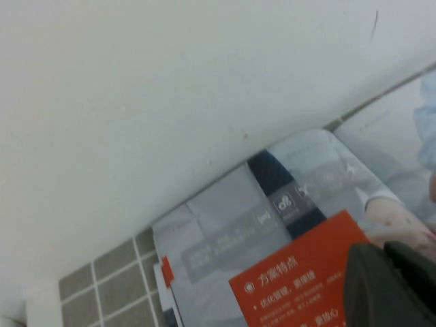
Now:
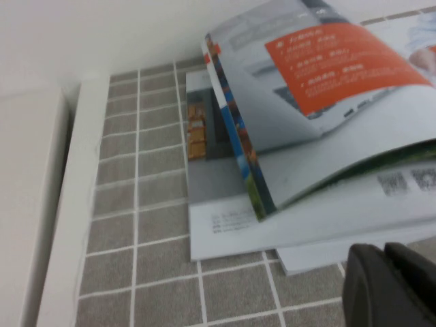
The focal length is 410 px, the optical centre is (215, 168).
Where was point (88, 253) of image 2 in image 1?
out of view
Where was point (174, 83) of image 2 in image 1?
[143, 288]
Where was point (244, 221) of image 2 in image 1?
out of view
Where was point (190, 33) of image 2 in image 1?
[141, 214]
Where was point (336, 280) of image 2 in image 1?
out of view
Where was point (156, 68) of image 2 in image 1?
[112, 255]
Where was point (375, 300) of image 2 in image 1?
on the gripper
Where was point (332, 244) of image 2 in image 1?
out of view
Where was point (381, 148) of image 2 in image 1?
out of view
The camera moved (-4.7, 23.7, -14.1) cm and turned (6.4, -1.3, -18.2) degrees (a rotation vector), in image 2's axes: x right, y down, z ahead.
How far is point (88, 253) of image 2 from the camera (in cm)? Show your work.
Same point in image 1: out of view, so can't triangulate
Depth by eye ≈ 33.0 cm
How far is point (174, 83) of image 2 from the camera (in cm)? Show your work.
Same point in image 1: (143, 288)
Lens distortion: small
Corrected for the turn = (143, 288) rotated by (-6.4, 1.3, 18.2) degrees = (108, 310)
Shift in y = 310 - 83 = 227 px
Pixels from centre = 310 - 168 = 142 px
Depth = (focal length · move down - pixels from centre · move ahead) / shift = (410 · 23.7 - 142 · (-14.1)) / 227 = (9717 - (-2002.2)) / 227 = 11719.2 / 227 = 51.6 cm
